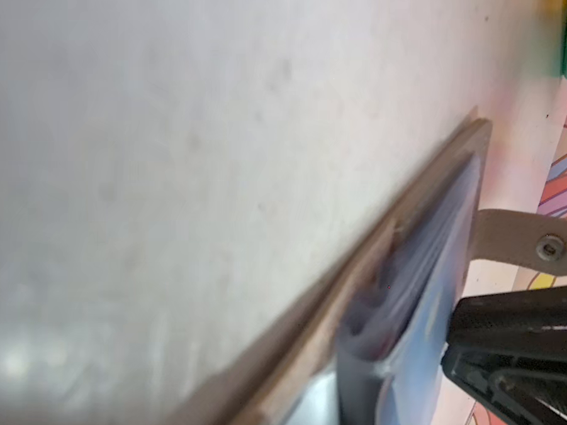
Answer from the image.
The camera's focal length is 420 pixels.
Compute the depth of the spot at pixel (306, 380) in camera coordinates. In cm, please. Digits only.

6.1

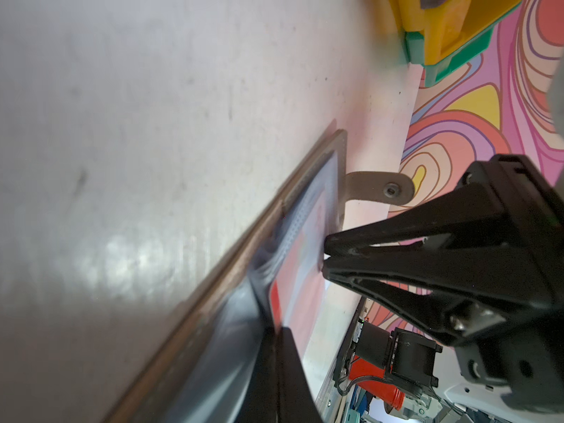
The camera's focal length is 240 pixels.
Compute the depth of the spot at pixel (323, 152) in camera coordinates. In cm, please. Digits only.

10.5

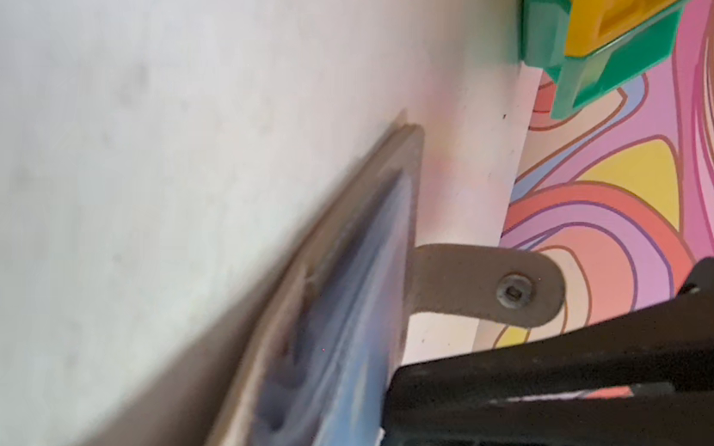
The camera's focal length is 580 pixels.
Compute the depth of the spot at pixel (351, 291) in camera coordinates. In cm, please. Digits only.

8.8

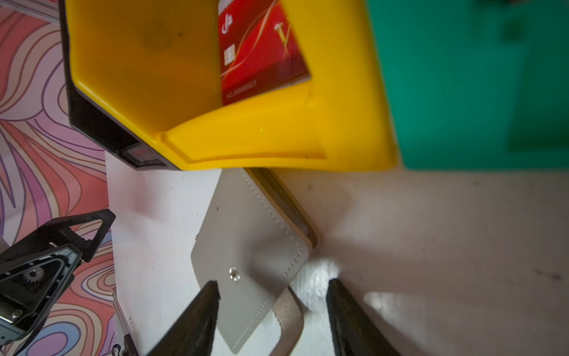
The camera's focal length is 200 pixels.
Compute the depth of the spot at pixel (131, 119) in camera coordinates. In cm, please. Digits only.

9.7

